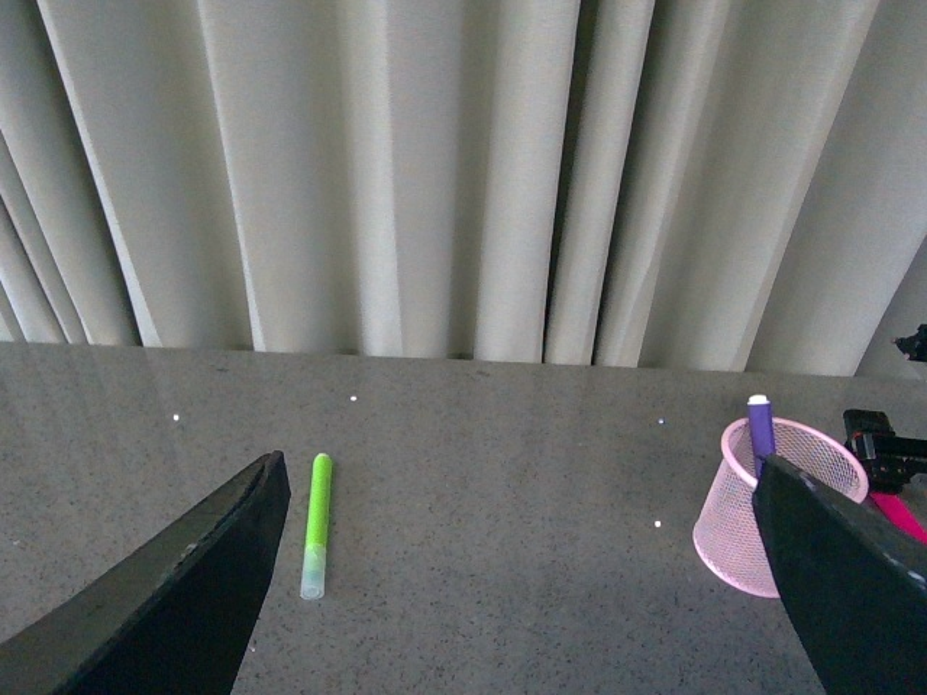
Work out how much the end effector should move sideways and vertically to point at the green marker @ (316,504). Left 12.2 centimetres, down 25.4 centimetres.
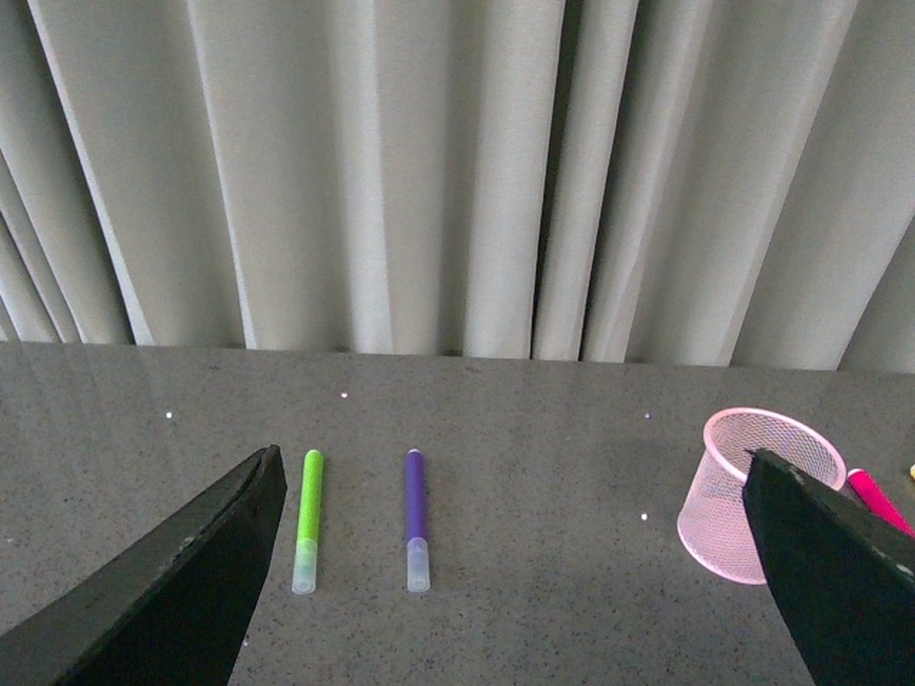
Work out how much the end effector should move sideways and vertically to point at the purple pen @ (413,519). Left 4.2 centimetres, down 26.3 centimetres.
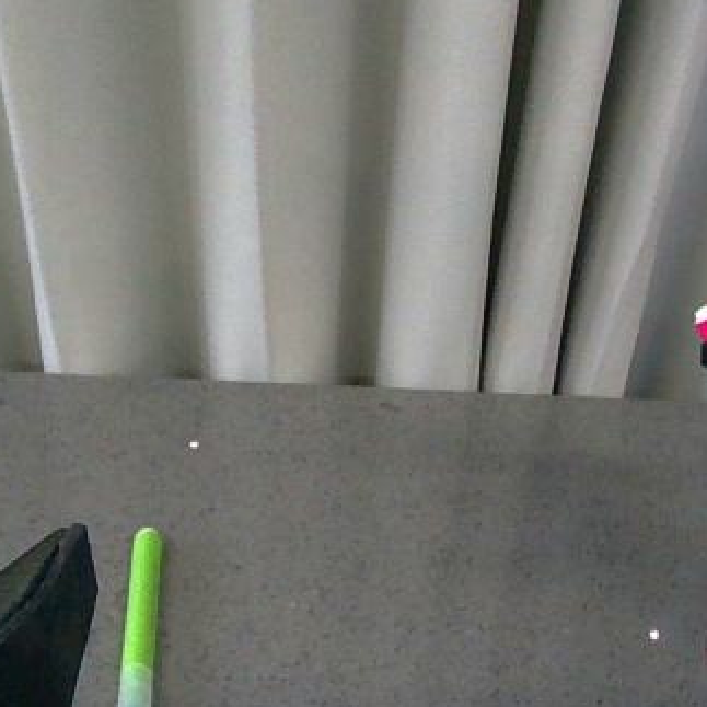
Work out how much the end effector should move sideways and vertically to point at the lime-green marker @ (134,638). Left 11.9 centimetres, down 25.6 centimetres.
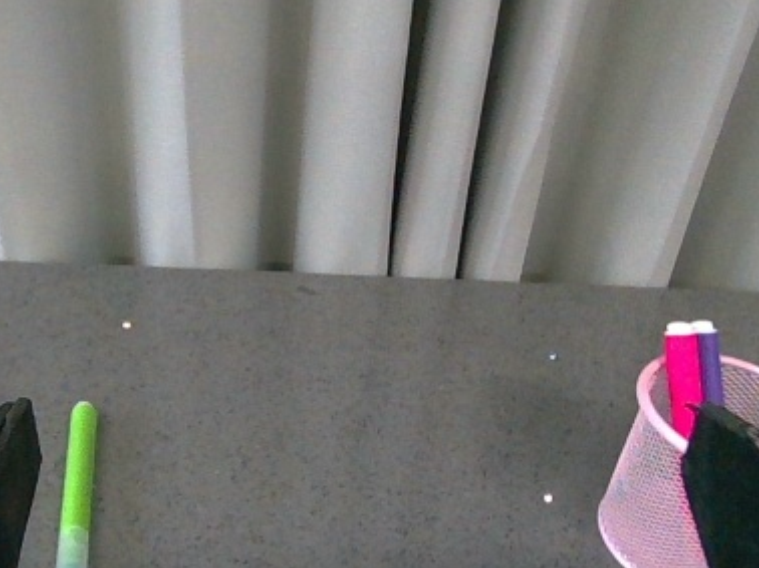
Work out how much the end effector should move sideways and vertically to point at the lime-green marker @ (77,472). Left 12.2 centimetres, down 25.4 centimetres.
